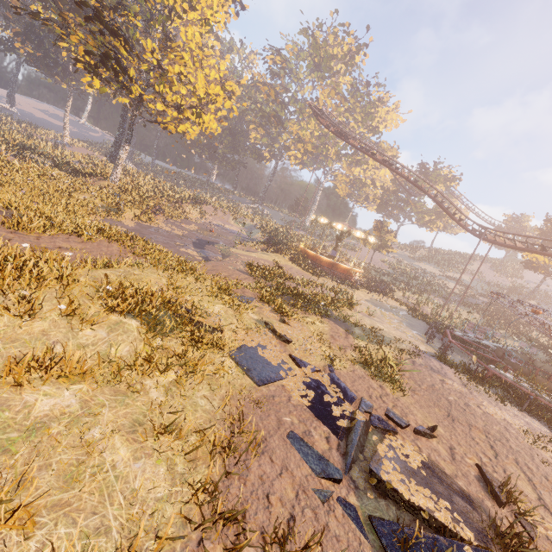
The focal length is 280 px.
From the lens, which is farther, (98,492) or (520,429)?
(520,429)

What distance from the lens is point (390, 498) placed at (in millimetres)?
4742

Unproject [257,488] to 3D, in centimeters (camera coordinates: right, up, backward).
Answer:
(-28, -322, -418)

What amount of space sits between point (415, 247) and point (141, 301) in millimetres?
75252

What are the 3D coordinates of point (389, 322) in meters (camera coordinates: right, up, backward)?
(7.42, -3.02, -18.05)

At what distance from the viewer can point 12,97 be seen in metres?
64.4

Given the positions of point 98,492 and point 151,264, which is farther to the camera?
point 151,264

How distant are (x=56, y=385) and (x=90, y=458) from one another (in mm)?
1556

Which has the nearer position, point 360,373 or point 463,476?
point 463,476

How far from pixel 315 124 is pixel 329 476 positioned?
66.4 m

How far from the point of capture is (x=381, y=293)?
94.6ft

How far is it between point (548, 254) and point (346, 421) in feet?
86.7

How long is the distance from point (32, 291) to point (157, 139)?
7273 centimetres

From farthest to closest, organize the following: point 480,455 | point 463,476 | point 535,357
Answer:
point 535,357 > point 480,455 > point 463,476

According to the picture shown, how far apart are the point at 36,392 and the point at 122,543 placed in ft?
8.81

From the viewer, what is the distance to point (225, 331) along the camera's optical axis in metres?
8.39

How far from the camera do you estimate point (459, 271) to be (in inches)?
2242

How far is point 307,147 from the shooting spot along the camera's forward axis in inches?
2343

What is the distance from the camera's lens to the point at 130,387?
4.96 m

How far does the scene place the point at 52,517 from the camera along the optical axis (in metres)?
3.01

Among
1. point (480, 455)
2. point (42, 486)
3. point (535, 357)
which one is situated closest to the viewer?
point (42, 486)

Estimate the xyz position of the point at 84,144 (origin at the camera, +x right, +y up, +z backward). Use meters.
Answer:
(-40.08, 27.60, -57.91)

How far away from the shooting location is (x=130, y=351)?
19.3ft
